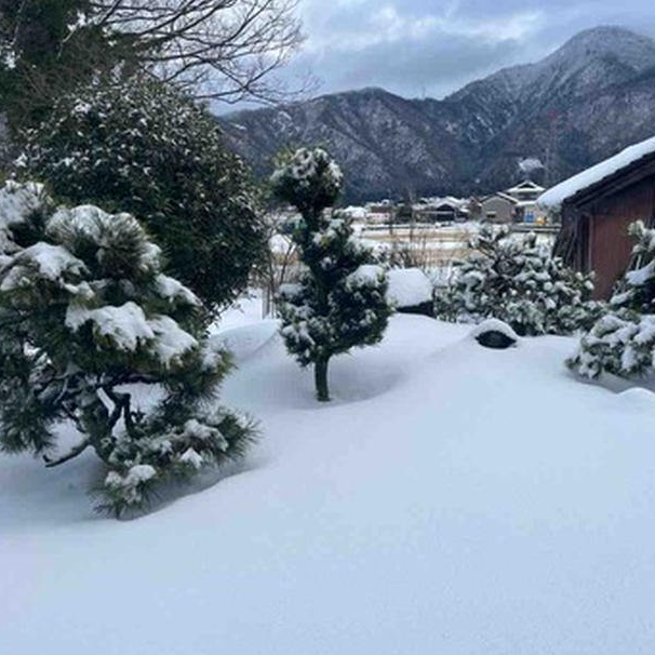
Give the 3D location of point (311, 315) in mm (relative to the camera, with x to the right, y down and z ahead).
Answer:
(-103, -82, 4489)

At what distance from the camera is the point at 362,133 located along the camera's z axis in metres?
36.1

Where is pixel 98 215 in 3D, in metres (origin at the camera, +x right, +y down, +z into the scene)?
(-1.04, -0.51, 3.11)

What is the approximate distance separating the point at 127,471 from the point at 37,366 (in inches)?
33.6

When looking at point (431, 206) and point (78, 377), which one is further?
point (431, 206)

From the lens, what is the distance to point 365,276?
4.35 meters

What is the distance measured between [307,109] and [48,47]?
21.6ft

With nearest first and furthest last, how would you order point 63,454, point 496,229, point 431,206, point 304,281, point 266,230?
point 63,454, point 304,281, point 266,230, point 496,229, point 431,206

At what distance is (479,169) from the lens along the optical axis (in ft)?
139

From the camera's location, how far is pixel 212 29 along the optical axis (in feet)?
36.2

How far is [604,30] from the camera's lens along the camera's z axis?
71848 mm

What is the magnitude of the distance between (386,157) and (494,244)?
1012 inches

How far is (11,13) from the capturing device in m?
9.51

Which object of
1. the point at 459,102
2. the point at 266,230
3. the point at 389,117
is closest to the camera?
the point at 266,230

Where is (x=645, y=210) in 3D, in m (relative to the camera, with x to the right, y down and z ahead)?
(4.30, -1.58, 9.19)

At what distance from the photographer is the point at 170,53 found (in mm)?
11019

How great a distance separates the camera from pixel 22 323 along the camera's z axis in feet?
10.4

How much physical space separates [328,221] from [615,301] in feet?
7.22

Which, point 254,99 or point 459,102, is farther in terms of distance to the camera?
point 459,102

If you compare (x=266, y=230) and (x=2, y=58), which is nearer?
(x=266, y=230)

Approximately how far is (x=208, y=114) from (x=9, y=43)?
15.7 feet

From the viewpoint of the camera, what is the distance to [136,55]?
10004 mm

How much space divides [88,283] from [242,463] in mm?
1114
